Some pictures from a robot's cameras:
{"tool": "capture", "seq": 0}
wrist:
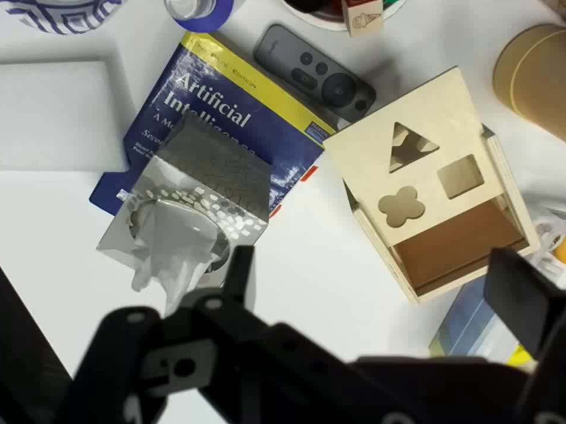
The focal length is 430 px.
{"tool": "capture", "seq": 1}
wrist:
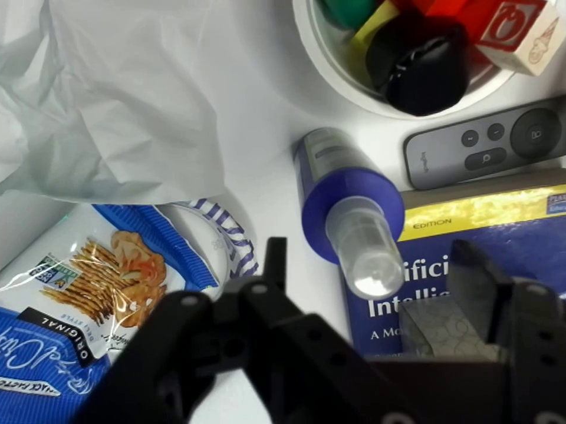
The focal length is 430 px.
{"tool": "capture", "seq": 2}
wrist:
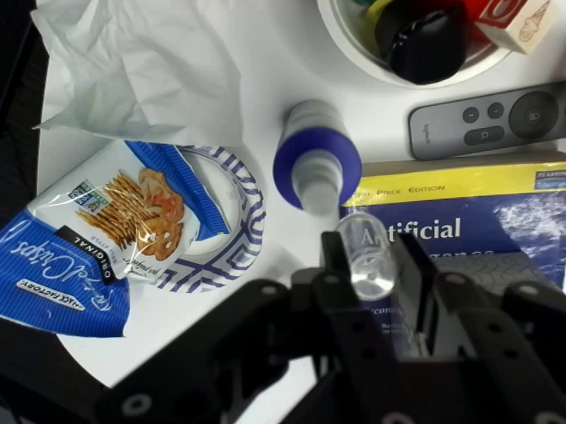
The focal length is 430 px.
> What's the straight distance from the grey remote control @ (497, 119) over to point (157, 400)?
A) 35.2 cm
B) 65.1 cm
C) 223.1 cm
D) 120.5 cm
A
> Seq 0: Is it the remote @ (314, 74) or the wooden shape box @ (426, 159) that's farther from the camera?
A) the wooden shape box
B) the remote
B
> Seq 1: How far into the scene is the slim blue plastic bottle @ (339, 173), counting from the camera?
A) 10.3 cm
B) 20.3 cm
B
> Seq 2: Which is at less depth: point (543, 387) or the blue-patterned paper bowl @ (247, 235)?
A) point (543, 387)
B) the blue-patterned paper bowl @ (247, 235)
A
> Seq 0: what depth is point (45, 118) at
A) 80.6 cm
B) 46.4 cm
B
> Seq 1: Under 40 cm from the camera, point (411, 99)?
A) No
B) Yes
B
